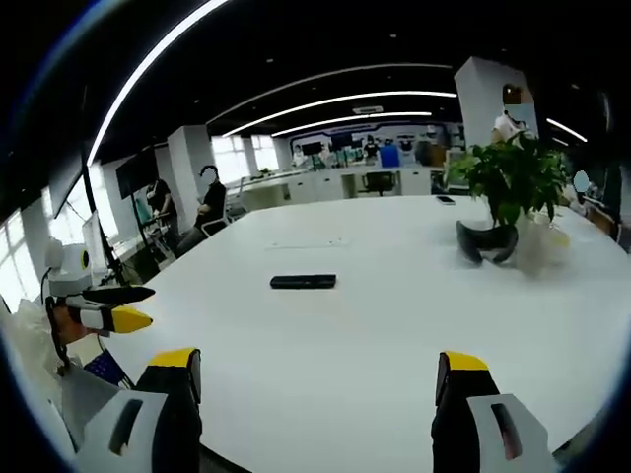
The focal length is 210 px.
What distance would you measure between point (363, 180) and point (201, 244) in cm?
288.8

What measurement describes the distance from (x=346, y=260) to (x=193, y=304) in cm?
41.3

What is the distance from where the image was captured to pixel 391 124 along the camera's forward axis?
4.142 metres

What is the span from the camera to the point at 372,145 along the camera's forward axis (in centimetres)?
419.0

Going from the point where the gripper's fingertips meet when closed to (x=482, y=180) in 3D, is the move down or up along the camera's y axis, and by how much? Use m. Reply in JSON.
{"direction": "up", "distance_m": 0.239}

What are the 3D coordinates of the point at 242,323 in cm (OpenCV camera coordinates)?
(-14.7, 14.0, 37.4)

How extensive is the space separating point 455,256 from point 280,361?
455 millimetres

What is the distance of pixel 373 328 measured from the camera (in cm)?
31.1

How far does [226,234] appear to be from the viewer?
967mm

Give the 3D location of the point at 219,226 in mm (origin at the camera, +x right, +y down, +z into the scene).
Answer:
(-1045, -286, 2048)

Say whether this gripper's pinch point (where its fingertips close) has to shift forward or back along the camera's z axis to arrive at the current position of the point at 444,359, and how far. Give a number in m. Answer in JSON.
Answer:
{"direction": "back", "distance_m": 0.045}

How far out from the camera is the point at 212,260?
2.283 feet

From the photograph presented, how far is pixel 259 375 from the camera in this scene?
0.260 metres

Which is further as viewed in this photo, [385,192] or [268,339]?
[385,192]

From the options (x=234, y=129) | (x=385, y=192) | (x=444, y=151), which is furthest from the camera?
(x=234, y=129)

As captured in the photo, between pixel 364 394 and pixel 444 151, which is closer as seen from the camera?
pixel 364 394

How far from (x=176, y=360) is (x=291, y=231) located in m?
0.739

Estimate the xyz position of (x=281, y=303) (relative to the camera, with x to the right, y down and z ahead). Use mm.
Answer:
(-72, 104, 416)

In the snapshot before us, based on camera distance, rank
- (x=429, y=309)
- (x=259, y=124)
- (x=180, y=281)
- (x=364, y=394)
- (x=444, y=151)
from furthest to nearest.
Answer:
(x=259, y=124), (x=444, y=151), (x=180, y=281), (x=429, y=309), (x=364, y=394)

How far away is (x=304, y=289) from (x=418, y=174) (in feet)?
7.671

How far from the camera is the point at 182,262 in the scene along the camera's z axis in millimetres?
739

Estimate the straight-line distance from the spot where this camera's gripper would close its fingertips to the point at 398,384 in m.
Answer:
0.169

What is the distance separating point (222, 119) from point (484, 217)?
4.367 meters

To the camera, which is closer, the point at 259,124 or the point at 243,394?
the point at 243,394

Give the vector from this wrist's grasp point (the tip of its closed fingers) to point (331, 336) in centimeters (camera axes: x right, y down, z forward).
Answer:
(1.3, 7.9, 18.6)

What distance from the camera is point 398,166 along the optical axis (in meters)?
2.484

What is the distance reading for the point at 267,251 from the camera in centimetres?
66.9
